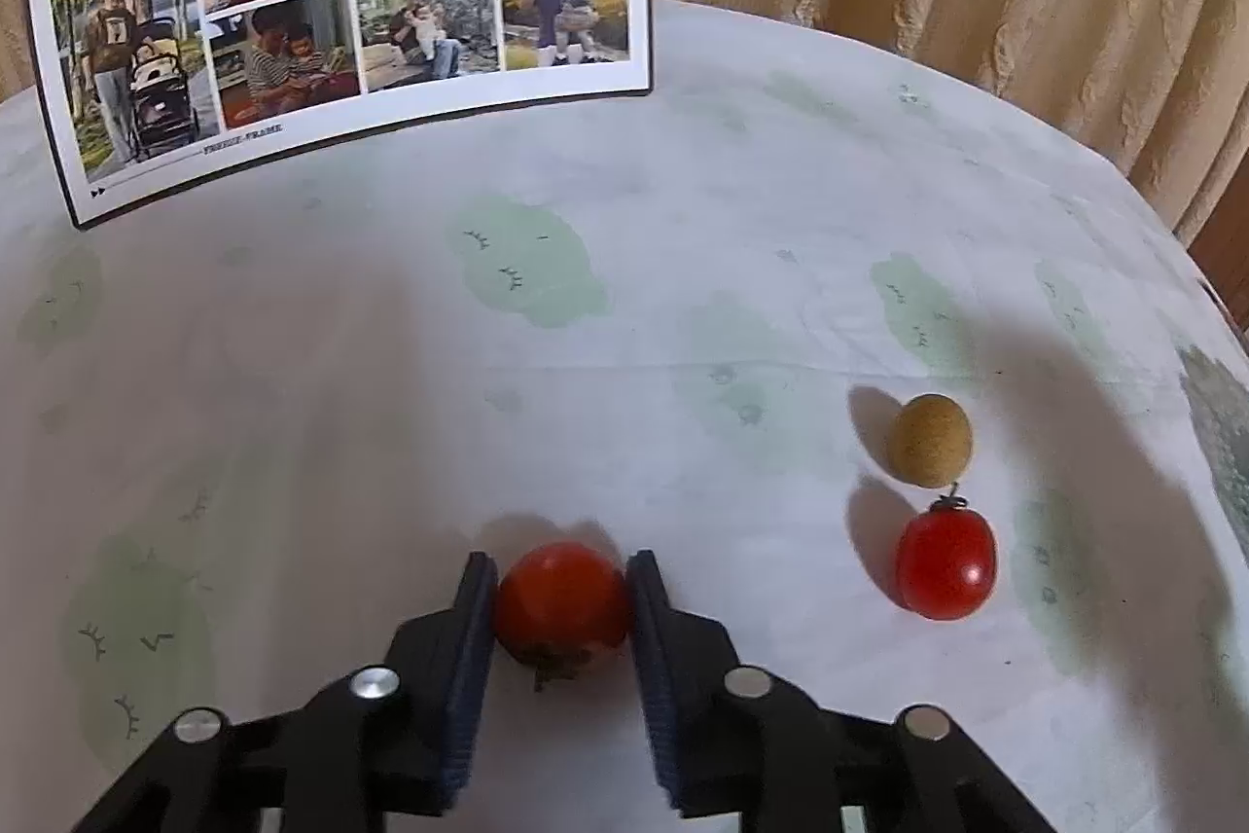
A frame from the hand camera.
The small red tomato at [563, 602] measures 2.7 cm across.
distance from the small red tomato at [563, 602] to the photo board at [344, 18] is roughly 24.3 cm
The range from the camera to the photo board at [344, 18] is 20.2 cm.
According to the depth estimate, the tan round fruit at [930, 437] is 14.0 cm from the camera.
